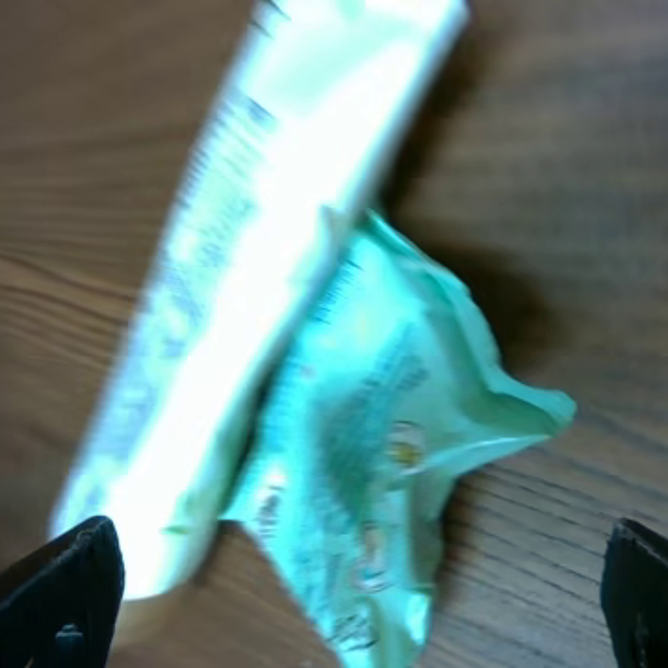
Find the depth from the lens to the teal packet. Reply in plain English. 12.7 centimeters from the camera.
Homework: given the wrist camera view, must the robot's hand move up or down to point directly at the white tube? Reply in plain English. The gripper should go up.
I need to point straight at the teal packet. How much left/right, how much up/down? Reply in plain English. 0.7 centimeters right and 0.4 centimeters up.
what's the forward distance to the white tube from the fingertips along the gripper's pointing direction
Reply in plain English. Something like 6.3 centimeters.
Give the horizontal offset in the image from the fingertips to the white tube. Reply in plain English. 0.5 centimeters left, roughly.
